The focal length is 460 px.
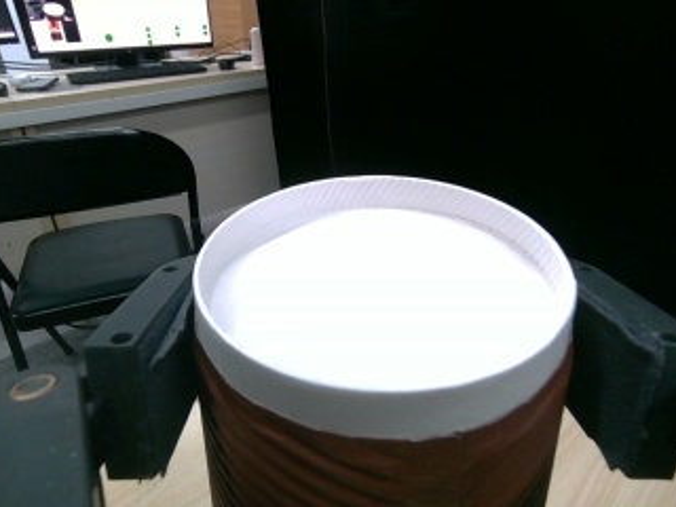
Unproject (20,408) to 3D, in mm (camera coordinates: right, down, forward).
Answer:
(-42, 21, 59)

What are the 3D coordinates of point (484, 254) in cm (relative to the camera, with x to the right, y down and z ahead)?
(2.9, 0.0, 9.2)

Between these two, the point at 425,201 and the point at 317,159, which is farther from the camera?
the point at 317,159

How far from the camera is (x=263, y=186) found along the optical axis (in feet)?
5.881

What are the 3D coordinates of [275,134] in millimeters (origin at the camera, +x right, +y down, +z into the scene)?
(-197, -377, 1444)

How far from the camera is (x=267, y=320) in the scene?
7.8 centimetres

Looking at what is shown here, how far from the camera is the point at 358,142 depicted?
1.410 metres

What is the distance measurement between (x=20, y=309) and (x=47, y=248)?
23.2cm

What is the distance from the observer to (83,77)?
1.442 metres

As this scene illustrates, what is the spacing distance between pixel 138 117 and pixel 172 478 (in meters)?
1.298

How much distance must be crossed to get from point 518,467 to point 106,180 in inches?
37.43

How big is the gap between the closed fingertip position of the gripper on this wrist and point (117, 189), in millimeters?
913

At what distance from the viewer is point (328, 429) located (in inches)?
2.41

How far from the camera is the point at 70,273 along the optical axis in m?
1.027

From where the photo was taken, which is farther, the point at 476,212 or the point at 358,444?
the point at 476,212

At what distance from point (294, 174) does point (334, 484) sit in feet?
4.920

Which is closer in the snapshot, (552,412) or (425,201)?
(552,412)

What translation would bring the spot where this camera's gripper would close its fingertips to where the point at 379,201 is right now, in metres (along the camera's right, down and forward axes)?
(0.004, -0.021, 0.003)

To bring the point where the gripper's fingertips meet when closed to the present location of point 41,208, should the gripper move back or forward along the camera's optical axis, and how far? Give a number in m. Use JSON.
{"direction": "forward", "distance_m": 0.756}

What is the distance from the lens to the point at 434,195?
112 millimetres

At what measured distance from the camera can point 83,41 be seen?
151.5 centimetres

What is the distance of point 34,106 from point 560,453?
55.63 inches

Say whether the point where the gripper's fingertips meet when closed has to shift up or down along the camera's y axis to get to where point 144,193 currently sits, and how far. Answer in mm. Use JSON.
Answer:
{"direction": "up", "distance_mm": 132}

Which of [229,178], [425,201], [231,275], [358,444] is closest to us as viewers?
[358,444]

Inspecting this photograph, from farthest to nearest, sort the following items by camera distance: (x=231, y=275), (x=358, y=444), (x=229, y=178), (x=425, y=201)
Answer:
(x=229, y=178) → (x=425, y=201) → (x=231, y=275) → (x=358, y=444)

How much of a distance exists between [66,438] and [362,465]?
0.123 feet

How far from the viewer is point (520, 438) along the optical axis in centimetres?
6.7
